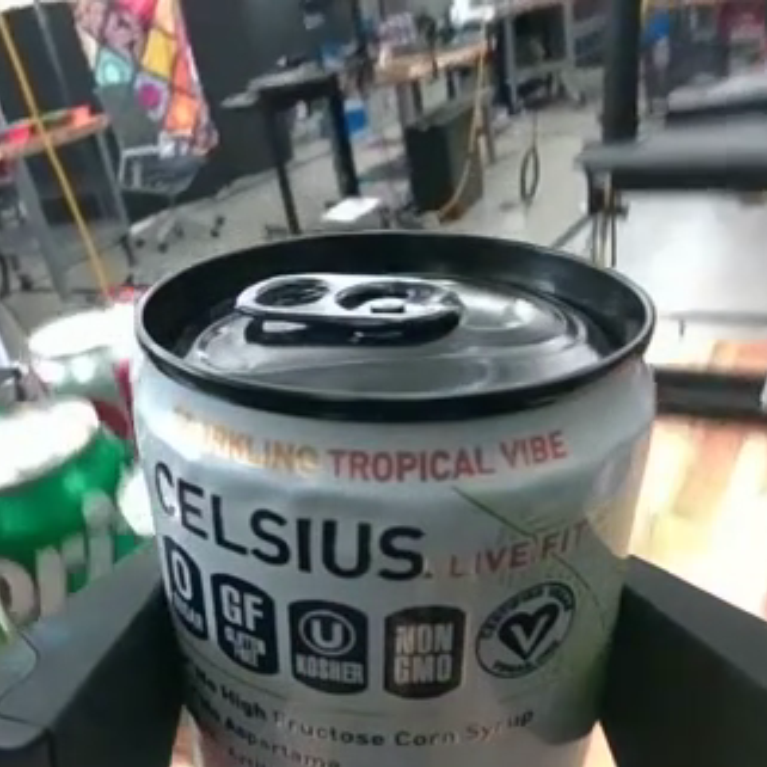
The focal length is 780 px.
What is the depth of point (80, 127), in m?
3.996
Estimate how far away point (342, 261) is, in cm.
9.6
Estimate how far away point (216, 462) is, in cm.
6.9
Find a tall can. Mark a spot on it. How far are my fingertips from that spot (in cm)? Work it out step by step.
Where the fingertips would meet: pixel (384, 572), depth ≈ 11.0 cm
Tall can: pixel (397, 397), depth ≈ 6.3 cm
Forward = object depth - fingertip depth = 6.3 - 11.0 = -4.7 cm
Right of the fingertips ≈ -0.3 cm
Down from the fingertips ≈ -2.2 cm
Total distance = sqrt(forward^2 + right^2 + down^2) = sqrt((-4.7)^2 + (-0.3)^2 + (-2.2)^2) = 5.2 cm
